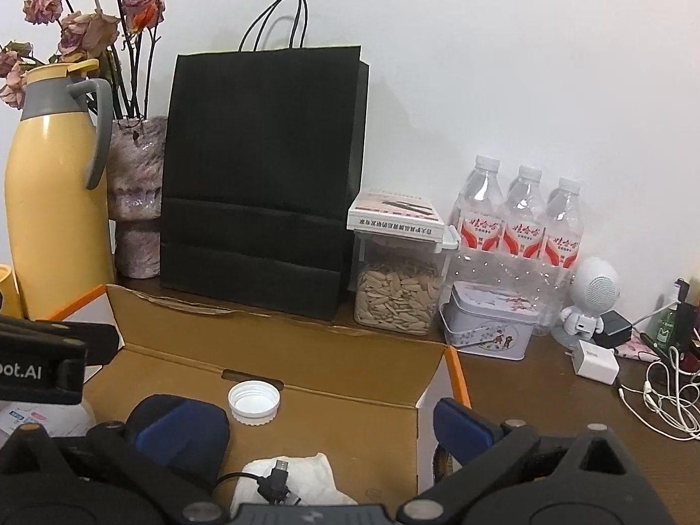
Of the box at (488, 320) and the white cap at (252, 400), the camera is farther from the box.
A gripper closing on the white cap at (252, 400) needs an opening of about 0.04 m.
